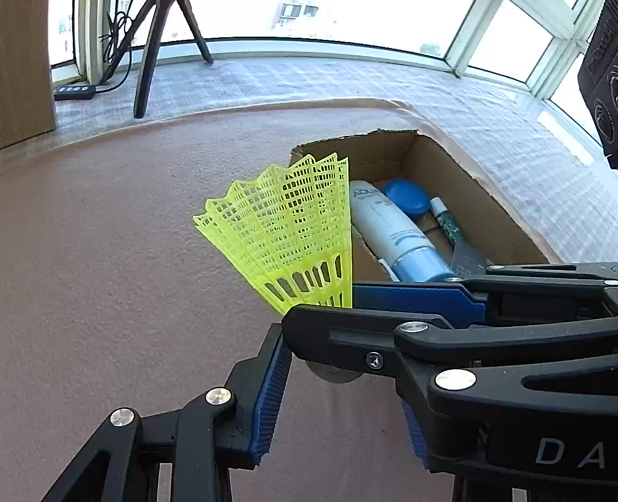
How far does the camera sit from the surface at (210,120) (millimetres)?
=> 359
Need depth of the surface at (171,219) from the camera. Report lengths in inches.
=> 10.4
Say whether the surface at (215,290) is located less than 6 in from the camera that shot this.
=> nope
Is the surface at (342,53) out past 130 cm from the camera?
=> nope
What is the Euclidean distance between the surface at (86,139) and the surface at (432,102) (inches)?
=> 23.6
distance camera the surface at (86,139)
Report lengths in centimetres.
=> 29.2
